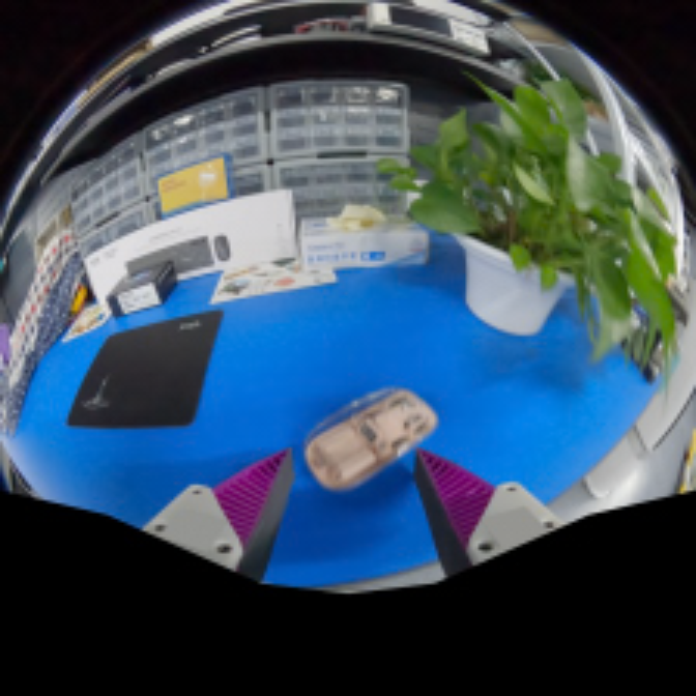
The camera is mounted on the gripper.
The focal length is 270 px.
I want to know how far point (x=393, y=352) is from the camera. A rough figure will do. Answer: Approximately 296 millimetres
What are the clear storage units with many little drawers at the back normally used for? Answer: They are used for sorting and storing small parts or items.
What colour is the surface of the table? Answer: Bright blue
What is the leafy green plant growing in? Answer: A white pot
